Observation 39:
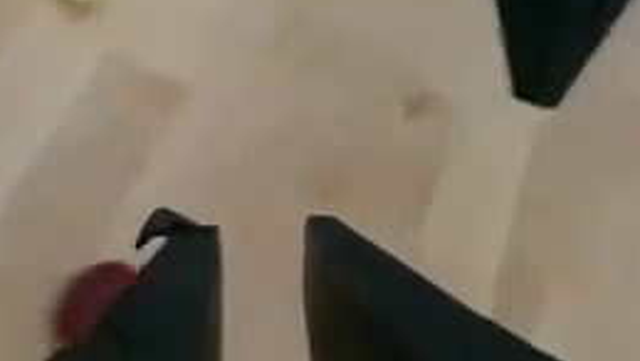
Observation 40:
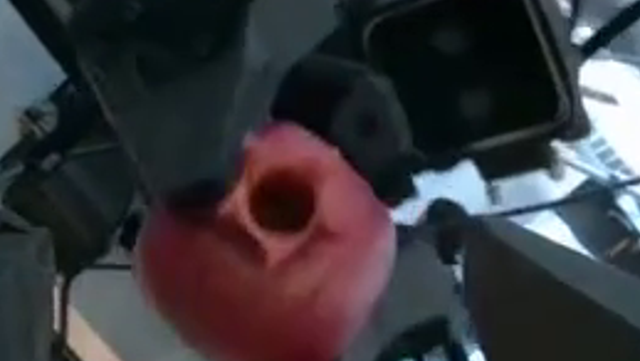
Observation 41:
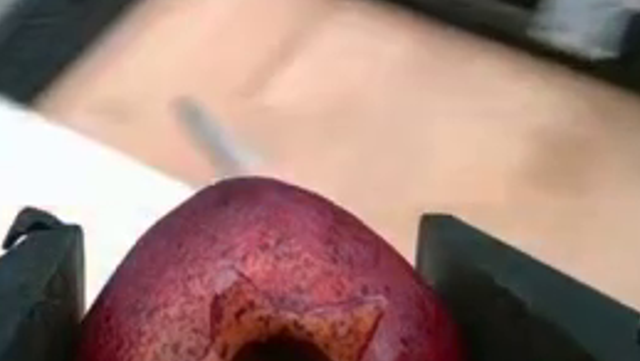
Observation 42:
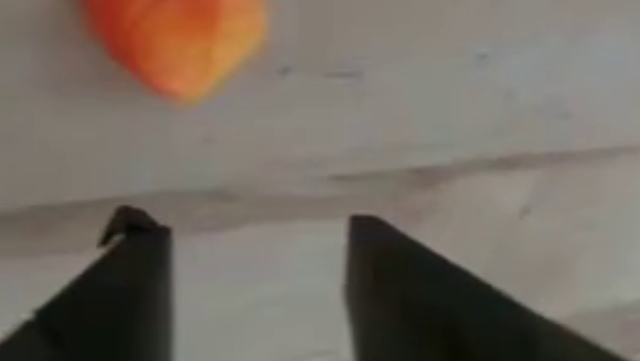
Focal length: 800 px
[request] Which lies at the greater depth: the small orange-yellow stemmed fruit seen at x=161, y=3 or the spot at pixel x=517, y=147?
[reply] The spot at pixel x=517, y=147.
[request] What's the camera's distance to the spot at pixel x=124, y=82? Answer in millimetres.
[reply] About 144mm from the camera.
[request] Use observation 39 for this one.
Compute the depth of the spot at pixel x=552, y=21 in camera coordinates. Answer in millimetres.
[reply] Estimated at 241mm.
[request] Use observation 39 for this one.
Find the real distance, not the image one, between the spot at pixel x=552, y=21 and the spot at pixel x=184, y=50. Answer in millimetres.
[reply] 230mm
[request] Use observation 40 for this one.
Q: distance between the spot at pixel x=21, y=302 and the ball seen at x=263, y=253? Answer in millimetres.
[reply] 49mm
